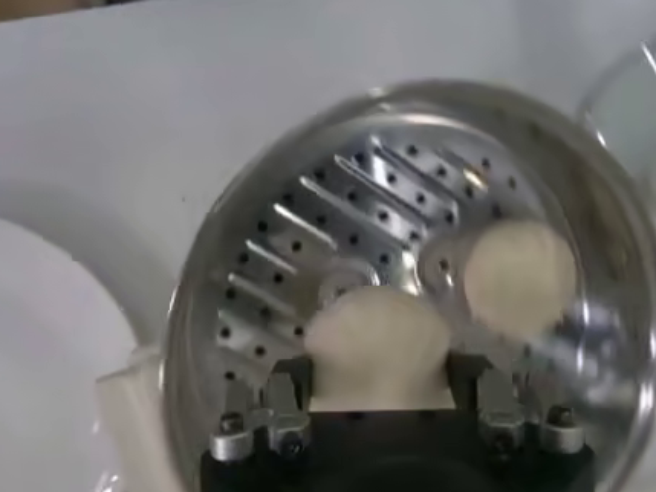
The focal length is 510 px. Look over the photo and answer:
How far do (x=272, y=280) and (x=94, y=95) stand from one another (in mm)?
237

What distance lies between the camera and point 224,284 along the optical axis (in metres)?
0.31

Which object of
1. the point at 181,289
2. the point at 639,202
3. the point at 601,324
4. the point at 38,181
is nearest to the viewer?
the point at 181,289

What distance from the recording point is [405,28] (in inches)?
18.11

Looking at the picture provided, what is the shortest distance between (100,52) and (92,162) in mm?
88

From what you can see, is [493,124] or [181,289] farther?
[493,124]

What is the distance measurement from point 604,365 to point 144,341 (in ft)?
1.22

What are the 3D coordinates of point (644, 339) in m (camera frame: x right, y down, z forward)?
(0.199, 0.059, 0.299)

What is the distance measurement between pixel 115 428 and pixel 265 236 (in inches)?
5.20

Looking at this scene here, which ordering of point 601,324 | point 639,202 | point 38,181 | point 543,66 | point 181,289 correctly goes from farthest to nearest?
point 543,66 > point 38,181 > point 601,324 > point 639,202 > point 181,289

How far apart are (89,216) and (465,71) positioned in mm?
361

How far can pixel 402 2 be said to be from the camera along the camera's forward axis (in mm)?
457

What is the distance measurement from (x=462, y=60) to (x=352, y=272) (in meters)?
0.27

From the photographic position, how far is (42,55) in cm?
41.7

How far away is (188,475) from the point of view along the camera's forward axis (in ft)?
0.86

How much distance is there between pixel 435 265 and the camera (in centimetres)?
33.7

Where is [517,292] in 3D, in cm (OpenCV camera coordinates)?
(11.7, 2.9, 30.0)

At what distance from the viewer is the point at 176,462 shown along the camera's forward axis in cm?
26.4

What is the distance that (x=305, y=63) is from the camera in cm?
45.0

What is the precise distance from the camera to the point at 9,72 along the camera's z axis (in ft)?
1.36

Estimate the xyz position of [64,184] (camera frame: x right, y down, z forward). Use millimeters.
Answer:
(-214, -50, 430)

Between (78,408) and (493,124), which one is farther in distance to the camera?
(78,408)

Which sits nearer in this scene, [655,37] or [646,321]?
[646,321]
